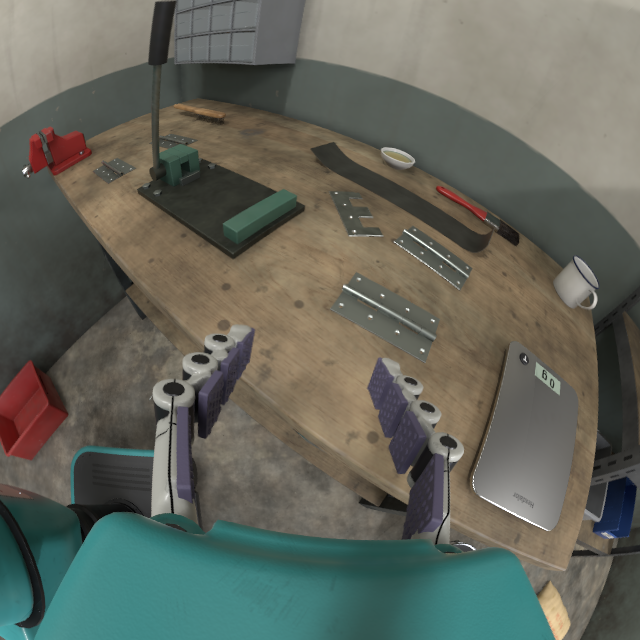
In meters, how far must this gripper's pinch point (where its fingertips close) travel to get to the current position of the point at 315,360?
0.133

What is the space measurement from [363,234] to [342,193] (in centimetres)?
11.5

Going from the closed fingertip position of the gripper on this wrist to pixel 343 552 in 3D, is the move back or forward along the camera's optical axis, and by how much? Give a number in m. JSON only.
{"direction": "back", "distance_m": 0.110}

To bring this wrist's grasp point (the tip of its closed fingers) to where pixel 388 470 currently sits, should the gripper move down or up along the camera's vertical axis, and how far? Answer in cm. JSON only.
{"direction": "down", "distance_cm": 11.2}

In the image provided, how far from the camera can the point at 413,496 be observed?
8.2 cm

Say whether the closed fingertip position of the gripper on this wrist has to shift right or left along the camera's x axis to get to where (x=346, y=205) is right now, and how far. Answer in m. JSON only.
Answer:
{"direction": "right", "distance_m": 0.048}

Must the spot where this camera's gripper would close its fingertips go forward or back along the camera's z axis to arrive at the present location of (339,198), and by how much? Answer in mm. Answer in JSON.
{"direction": "forward", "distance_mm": 300}

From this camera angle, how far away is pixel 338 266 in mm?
357

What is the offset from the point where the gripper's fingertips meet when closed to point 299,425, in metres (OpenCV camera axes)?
(-0.015, 0.069, 0.097)

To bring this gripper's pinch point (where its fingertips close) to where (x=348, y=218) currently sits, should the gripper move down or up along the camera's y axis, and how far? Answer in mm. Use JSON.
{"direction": "up", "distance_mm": 188}

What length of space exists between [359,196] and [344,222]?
94mm

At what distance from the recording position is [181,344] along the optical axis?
3.090 feet

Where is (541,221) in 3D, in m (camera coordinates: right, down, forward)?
(0.528, -0.235, 0.485)

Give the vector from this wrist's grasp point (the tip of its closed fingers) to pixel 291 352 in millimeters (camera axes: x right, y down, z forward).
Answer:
(-25, 5, 133)

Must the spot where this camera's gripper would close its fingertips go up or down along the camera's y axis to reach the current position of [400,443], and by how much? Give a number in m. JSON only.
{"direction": "down", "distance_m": 0.024}

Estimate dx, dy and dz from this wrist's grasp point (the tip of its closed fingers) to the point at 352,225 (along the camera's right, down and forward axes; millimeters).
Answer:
(54, -173, 261)

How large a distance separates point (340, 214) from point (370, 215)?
53 mm

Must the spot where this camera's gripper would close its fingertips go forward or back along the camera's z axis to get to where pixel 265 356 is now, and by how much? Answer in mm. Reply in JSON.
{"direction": "forward", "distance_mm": 126}

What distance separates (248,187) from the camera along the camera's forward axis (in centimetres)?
41.3

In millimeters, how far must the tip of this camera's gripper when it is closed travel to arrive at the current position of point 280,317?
162
